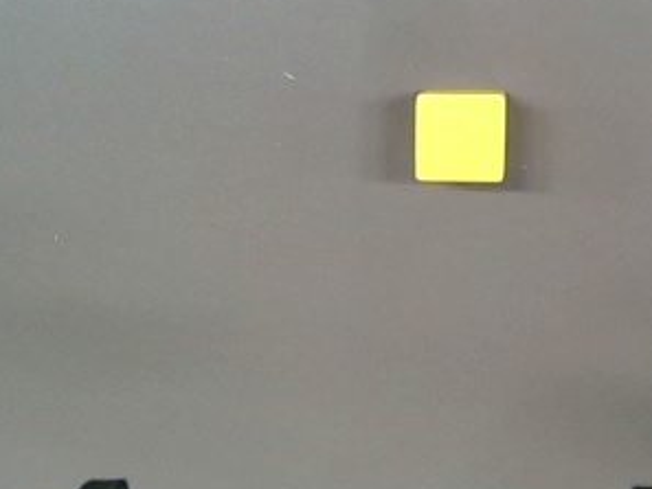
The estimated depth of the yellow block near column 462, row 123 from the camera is 47.1 cm.
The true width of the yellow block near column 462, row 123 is 5.0 cm.
